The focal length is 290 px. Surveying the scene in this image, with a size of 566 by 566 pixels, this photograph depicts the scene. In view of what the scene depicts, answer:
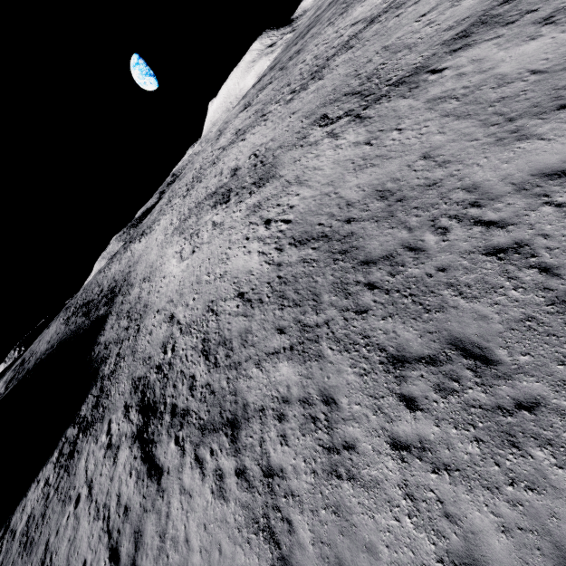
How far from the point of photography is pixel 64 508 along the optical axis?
1524cm

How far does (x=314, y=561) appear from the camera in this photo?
679 cm

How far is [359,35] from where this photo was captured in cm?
2858

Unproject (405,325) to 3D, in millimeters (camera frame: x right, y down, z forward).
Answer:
(3622, 1263, 8627)

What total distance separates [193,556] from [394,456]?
23.3 feet

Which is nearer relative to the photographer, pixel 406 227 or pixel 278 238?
pixel 406 227

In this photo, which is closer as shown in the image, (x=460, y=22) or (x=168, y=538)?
(x=168, y=538)

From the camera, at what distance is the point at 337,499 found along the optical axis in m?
7.22

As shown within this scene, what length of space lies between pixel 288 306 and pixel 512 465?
853 cm

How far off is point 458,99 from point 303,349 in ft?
42.5

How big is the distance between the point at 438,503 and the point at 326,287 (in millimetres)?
7332

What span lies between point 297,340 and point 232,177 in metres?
26.3

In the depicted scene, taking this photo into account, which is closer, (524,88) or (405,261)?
(405,261)

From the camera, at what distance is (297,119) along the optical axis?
89.5 ft

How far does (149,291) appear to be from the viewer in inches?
1248

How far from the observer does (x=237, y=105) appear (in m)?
76.4

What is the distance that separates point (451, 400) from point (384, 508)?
285 cm

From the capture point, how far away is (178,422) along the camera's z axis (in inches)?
520

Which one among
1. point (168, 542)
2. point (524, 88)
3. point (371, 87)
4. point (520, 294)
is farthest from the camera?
point (371, 87)

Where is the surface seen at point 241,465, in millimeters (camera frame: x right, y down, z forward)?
(-1388, 6066, 9630)

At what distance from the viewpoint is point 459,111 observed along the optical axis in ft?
40.8

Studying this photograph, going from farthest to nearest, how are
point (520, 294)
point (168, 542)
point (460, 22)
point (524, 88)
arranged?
point (460, 22), point (524, 88), point (168, 542), point (520, 294)

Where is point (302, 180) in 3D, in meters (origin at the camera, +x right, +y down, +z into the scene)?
(1.28, -6.64, 18.77)
